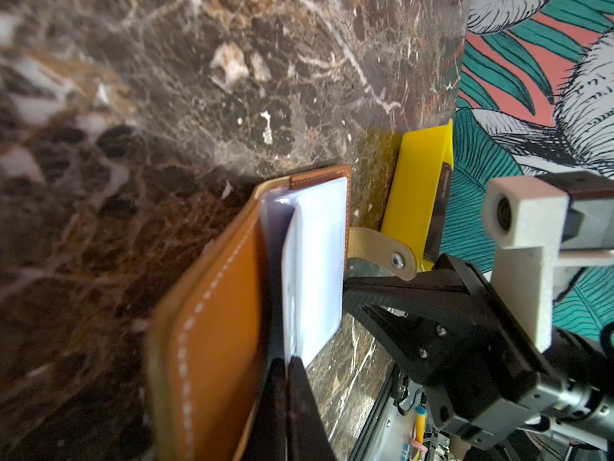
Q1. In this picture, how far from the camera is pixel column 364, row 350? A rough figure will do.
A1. Depth: 28 centimeters.

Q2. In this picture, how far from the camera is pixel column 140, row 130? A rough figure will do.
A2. Depth: 7 centimeters.

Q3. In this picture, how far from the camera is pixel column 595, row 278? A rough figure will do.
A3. Depth: 59 centimeters.

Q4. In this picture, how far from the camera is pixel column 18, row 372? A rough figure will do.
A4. Depth: 5 centimeters.

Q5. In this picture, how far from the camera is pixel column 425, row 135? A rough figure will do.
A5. Depth: 25 centimeters.

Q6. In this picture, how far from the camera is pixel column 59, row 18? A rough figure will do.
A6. Depth: 5 centimeters.

